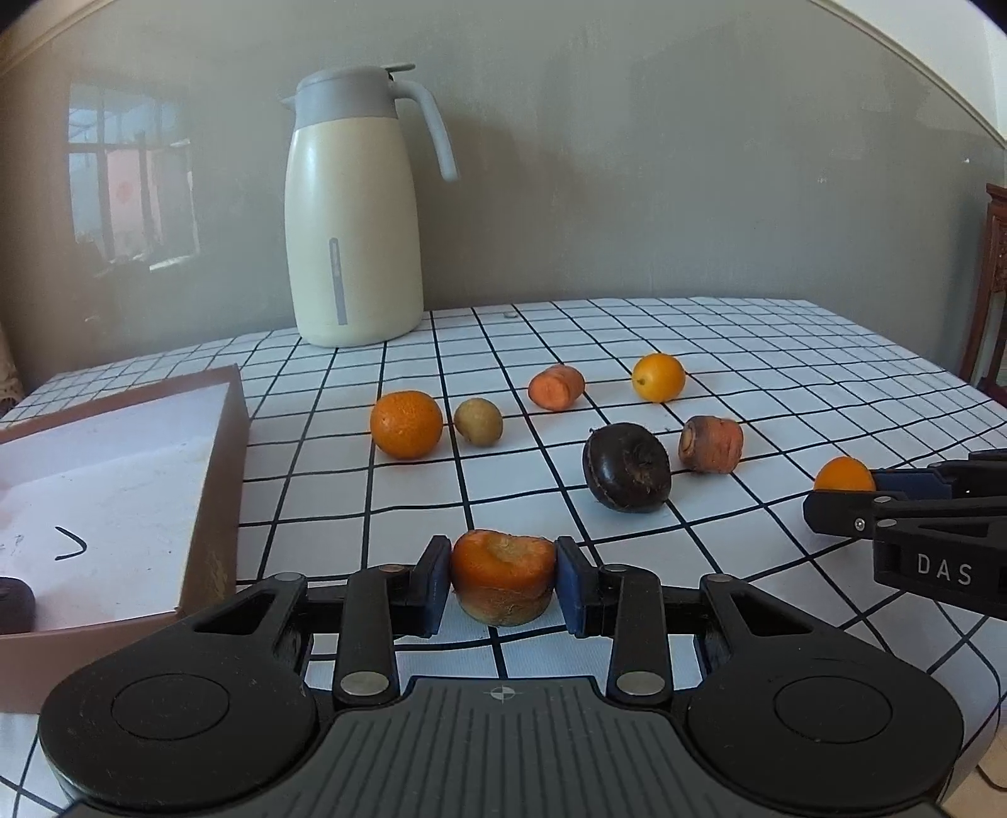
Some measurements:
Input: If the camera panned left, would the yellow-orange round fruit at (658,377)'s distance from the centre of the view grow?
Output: yes
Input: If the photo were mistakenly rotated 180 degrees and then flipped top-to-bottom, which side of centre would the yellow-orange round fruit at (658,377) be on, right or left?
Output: left
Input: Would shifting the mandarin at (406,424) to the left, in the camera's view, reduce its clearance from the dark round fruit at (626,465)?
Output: no
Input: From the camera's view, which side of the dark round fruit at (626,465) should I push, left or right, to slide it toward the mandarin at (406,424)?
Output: right
